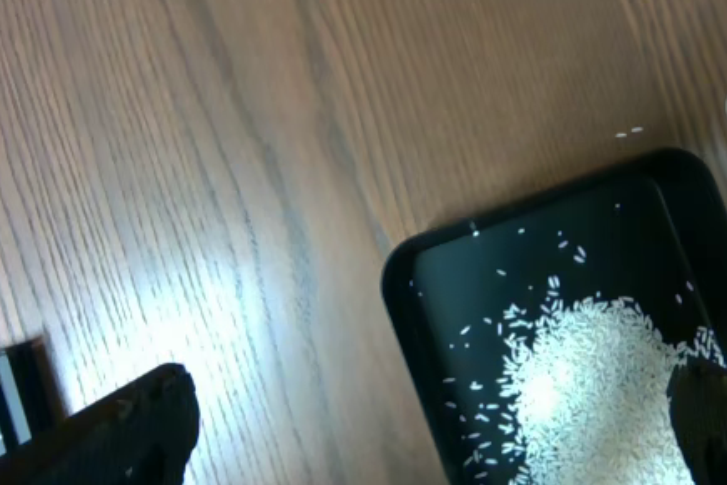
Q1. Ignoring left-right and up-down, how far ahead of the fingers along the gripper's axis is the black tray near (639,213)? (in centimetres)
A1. 21.6cm.

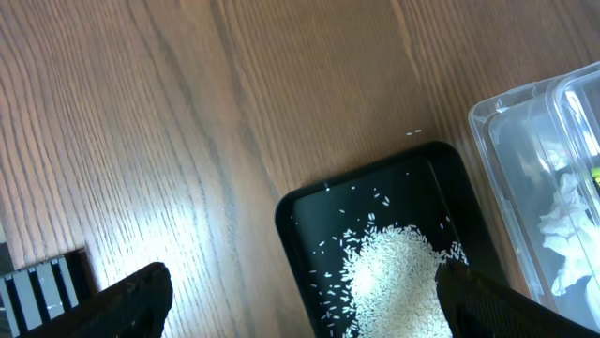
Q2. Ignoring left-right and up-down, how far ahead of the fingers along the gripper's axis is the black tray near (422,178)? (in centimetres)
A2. 21.5cm.

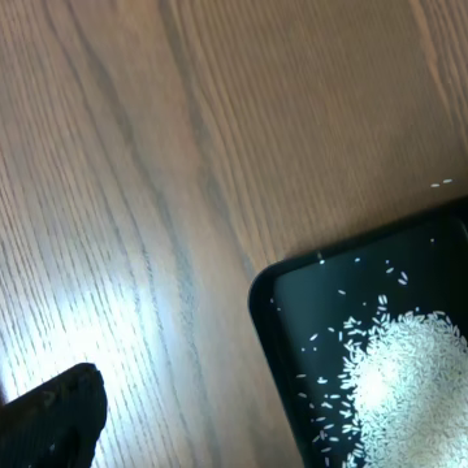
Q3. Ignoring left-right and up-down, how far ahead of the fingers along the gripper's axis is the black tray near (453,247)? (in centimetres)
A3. 21.5cm.

